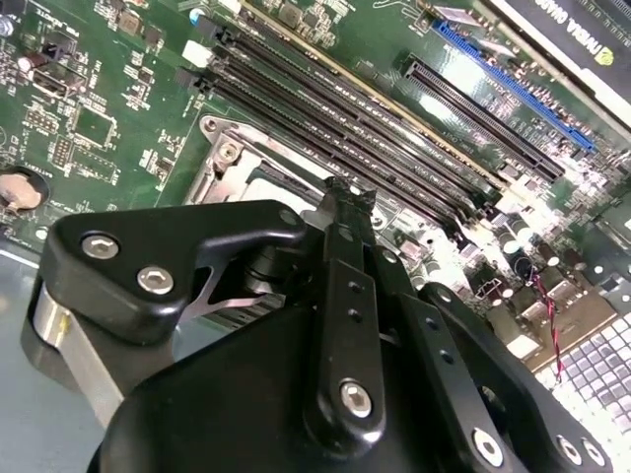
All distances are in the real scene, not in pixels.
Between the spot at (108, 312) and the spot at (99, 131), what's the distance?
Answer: Close to 0.140 metres.
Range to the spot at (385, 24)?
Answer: Its depth is about 0.153 metres.
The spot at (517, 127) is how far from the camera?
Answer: About 0.175 metres.
